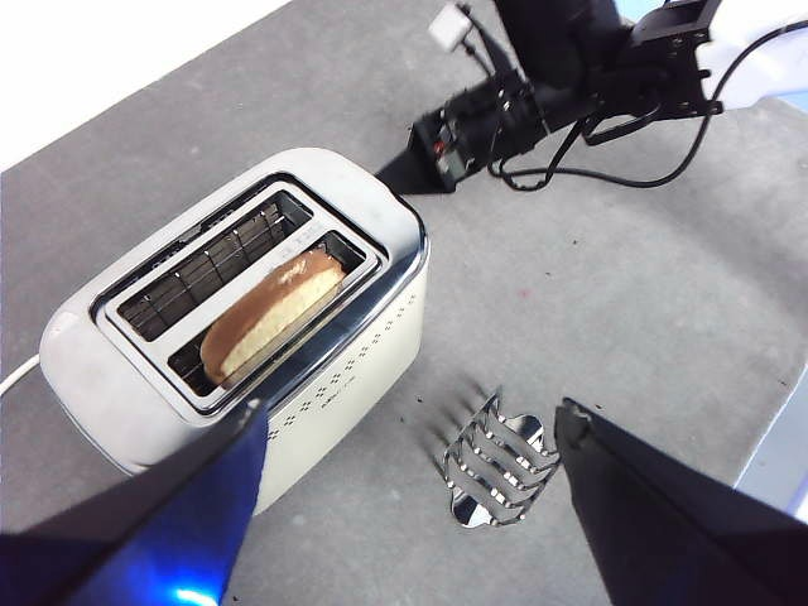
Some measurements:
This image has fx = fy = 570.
which one is shorter in length in real life, the bread or the toaster? the bread
Direction check: does moving the toaster to the bread mean going left or right in the image? right
